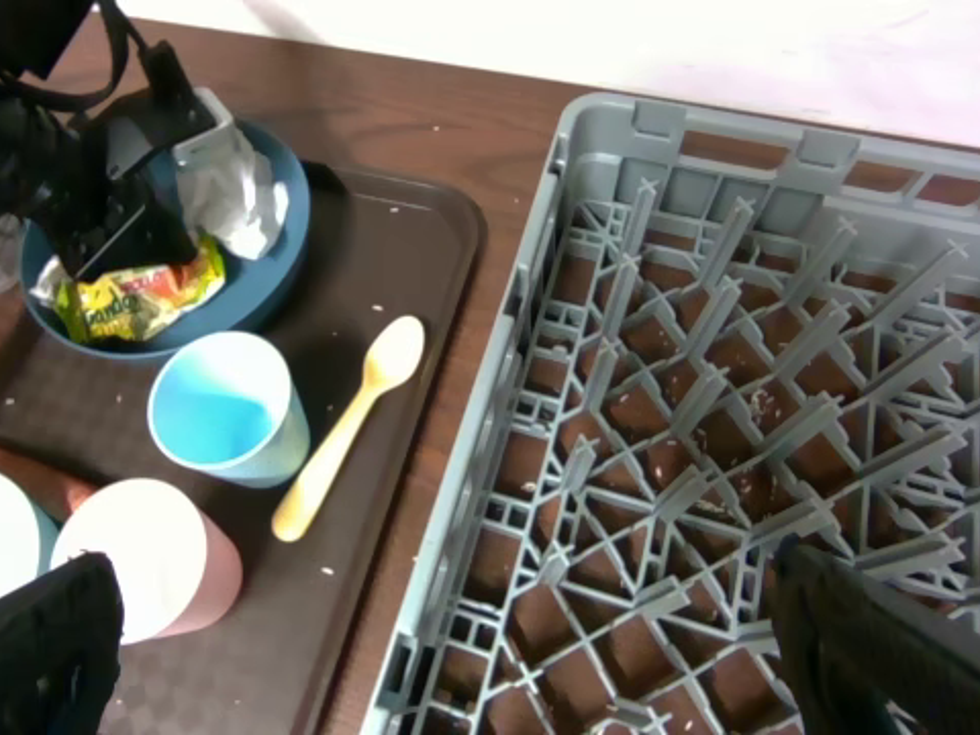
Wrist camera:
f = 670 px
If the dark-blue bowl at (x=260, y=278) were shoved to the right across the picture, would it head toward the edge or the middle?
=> the middle
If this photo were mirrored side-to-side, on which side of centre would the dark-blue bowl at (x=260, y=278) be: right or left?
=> right
